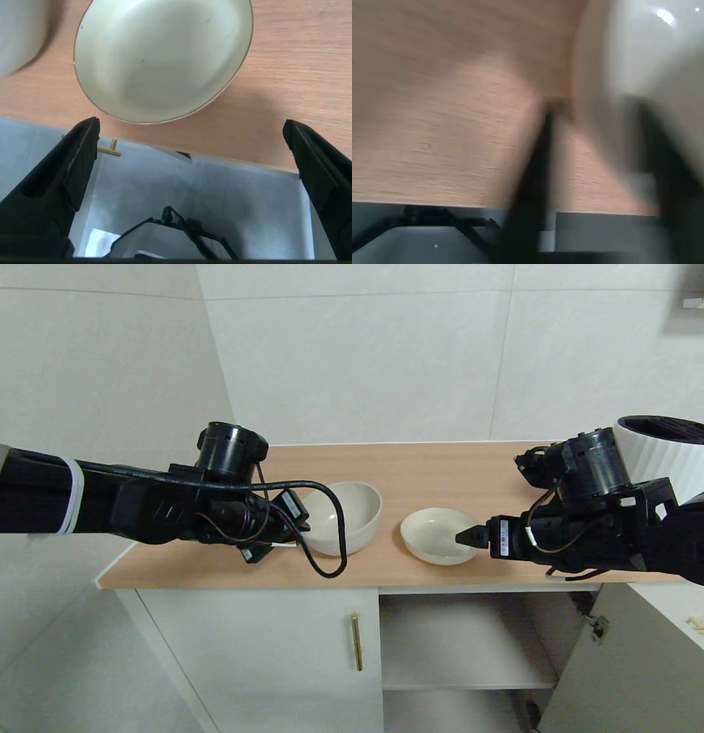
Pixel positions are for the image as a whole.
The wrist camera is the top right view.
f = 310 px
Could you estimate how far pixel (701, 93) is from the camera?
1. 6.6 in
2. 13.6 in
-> 1
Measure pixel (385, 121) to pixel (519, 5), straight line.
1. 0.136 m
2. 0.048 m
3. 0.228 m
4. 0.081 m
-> 4
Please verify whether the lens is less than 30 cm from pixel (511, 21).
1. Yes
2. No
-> 1
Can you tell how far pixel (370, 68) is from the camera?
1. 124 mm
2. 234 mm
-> 1
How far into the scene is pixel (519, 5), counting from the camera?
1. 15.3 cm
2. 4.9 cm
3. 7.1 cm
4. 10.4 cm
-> 1
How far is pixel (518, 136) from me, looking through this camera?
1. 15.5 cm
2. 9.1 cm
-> 1
